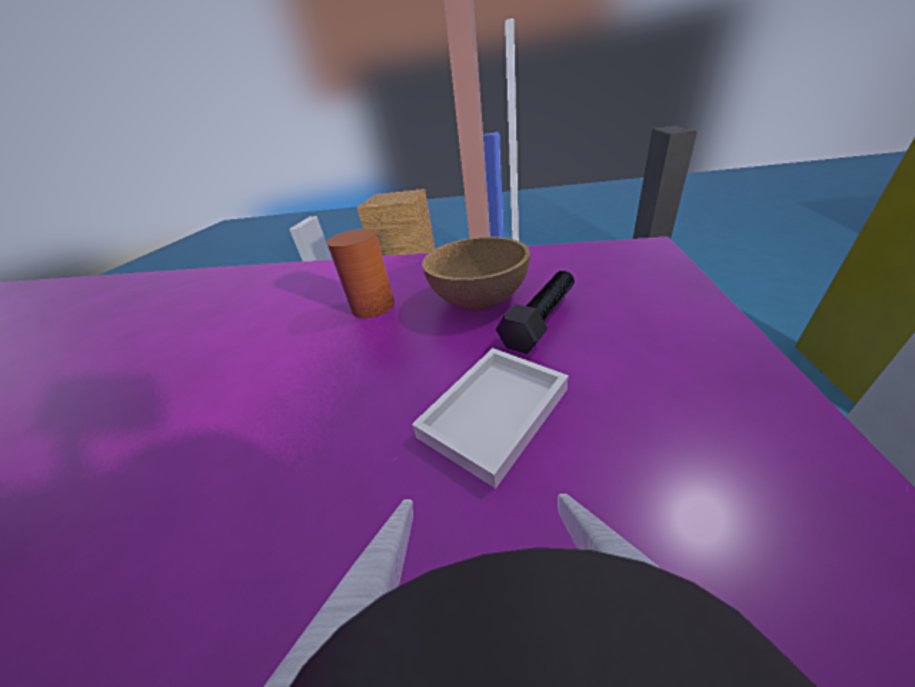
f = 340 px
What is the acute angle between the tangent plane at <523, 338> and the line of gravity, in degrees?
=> 1 deg
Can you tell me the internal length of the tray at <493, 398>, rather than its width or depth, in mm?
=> 75 mm
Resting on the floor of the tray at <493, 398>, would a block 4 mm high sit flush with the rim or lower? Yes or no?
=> Yes
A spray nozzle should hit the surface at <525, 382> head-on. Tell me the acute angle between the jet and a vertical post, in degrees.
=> 2 deg
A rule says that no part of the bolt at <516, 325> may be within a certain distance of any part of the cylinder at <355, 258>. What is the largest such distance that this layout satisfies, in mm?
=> 126 mm
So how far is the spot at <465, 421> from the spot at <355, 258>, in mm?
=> 180 mm
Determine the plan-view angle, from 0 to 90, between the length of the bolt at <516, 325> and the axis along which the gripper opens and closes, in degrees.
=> 53 deg
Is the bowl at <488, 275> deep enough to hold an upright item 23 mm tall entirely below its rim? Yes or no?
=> Yes
